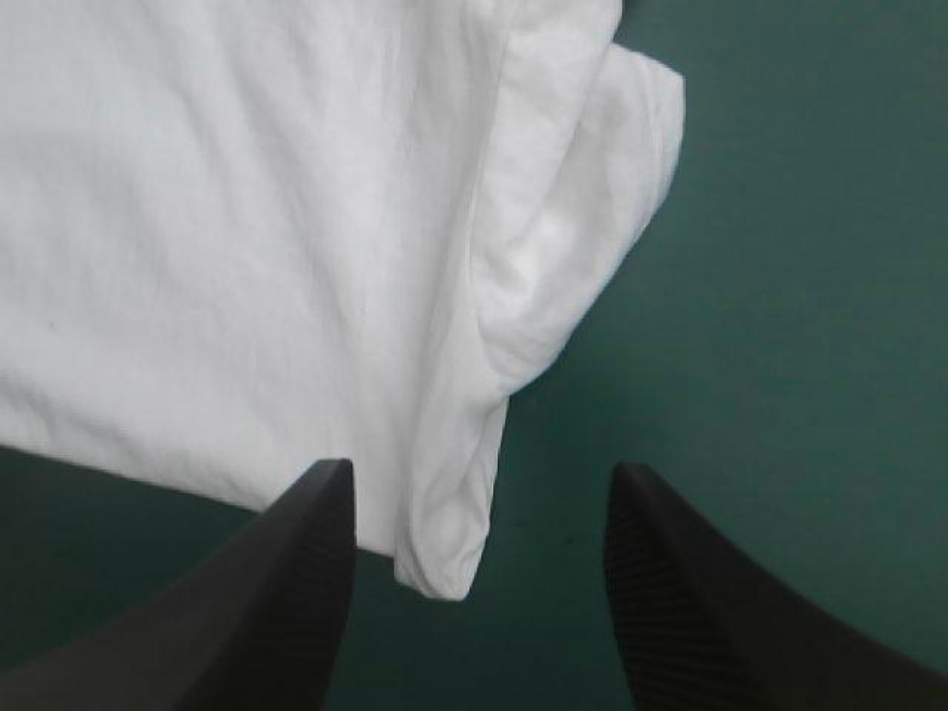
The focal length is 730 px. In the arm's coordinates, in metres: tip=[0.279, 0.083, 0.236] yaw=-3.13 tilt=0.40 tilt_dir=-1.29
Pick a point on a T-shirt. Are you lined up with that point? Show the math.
T-shirt: at (461, 505)
Spot straight below the gripper: (520, 418)
Error right in the image: about -0.019 m
Error up in the image: about -0.029 m
Image right, in the arm's axes = (cos(yaw), sin(yaw)) = (cos(-3.13), sin(-3.13)) = (-1.000, -0.012)
Image up, in the arm's axes = (-sin(yaw), cos(yaw)) = (0.012, -1.000)
Move = error right * image right + error up * image up = -0.019 * (-1.000, -0.012) + (-0.029) * (0.012, -1.000) = (0.019, 0.029) m
Goal = tip + move = (0.279, 0.083) + (0.019, 0.029) = (0.298, 0.112) m
Length of the move = sqrt(0.019^2 + 0.029^2) = 0.035 m
Lined up (within 0.02 m)? 0.035 >= 0.02, so no
